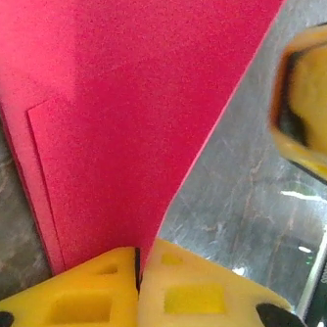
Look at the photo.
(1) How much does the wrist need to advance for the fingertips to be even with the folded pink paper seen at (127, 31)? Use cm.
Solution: 1.6 cm
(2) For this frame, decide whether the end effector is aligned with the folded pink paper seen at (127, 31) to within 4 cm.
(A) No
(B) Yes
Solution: (A) No
